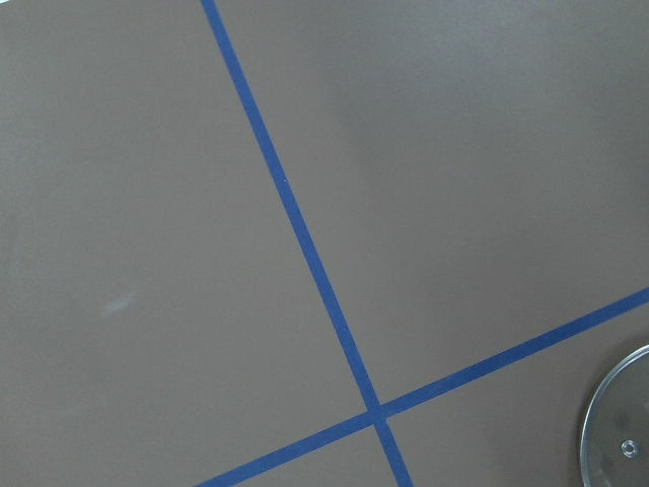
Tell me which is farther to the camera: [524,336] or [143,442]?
[524,336]

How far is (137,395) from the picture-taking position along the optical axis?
0.33 m

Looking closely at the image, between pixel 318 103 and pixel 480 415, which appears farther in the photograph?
pixel 318 103

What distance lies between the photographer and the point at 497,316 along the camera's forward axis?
1.156 feet

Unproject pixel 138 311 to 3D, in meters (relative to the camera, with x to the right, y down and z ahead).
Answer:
(-0.135, 0.048, 0.342)

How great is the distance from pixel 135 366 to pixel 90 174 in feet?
0.48

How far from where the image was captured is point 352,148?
0.36 m

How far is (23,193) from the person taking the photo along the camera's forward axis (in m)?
0.35

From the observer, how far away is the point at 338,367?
343 mm

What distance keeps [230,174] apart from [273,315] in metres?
0.11

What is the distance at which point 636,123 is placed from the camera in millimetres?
378

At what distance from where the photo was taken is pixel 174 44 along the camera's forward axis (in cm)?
37.1

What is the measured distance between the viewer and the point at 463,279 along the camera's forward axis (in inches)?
13.98

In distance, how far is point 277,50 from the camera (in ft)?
1.23

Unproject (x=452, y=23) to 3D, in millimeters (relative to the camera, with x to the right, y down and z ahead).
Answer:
(105, -181, 383)

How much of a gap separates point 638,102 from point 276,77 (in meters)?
0.29

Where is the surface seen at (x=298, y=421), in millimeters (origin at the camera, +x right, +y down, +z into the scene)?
(-18, 126, 336)

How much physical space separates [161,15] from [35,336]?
0.26m

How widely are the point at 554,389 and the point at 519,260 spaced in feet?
0.32

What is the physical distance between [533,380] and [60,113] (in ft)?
1.35

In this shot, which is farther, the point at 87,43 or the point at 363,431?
the point at 87,43
